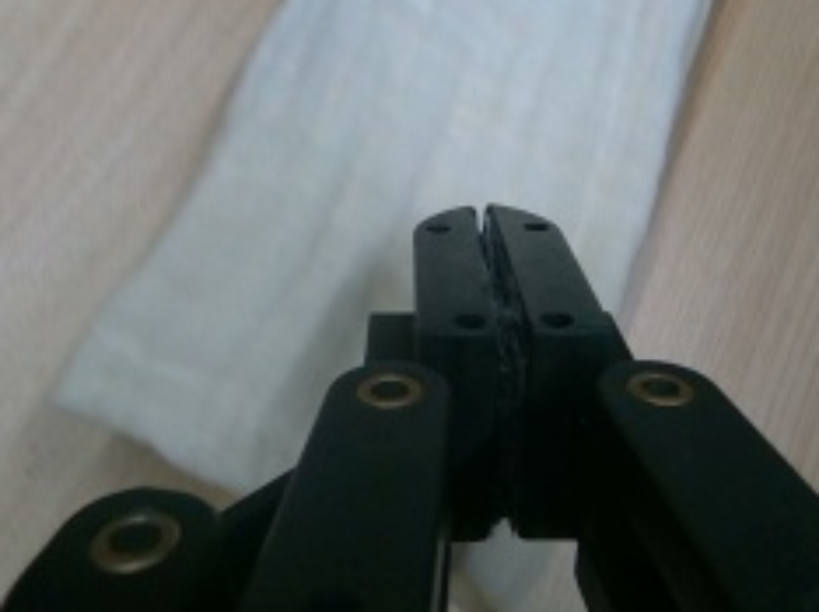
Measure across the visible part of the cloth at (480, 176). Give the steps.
True size ≈ 7.8 cm
Edge pixels: (261, 48), (628, 264)
Size in pixels = √((628 - 261)² + (264 - 48)²) = 426 px
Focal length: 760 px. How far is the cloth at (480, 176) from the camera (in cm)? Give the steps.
Depth = focal length · true size / size in pixels = 760 · 7.8 / 426 = 13.9 cm
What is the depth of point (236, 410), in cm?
11.8
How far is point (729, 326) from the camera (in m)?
0.138
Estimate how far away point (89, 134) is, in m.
0.127
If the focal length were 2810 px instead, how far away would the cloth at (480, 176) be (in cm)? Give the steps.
Depth = focal length · true size / size in pixels = 2810 · 7.8 / 426 = 51.5 cm
